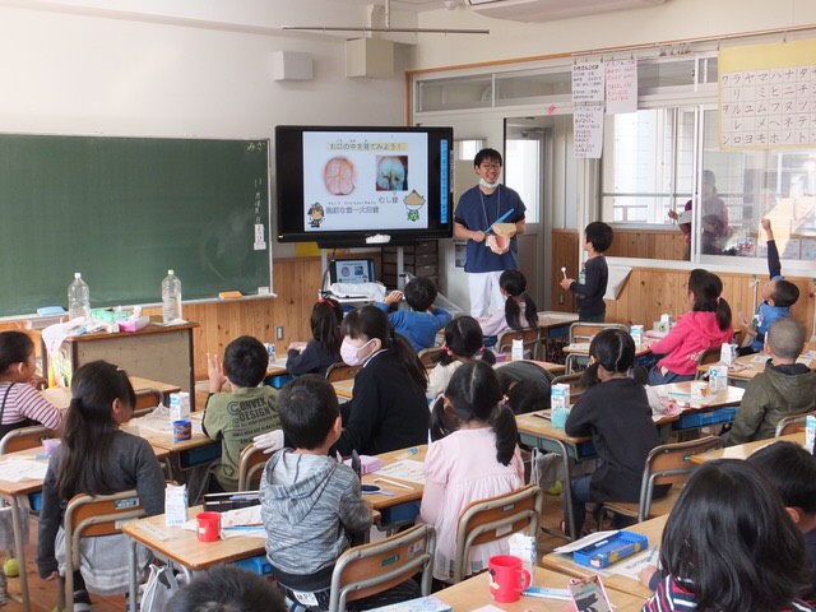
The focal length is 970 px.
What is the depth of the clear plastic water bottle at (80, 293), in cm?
788.7
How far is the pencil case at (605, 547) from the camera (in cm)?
292.8
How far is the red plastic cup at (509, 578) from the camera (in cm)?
262.1
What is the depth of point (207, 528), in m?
3.146
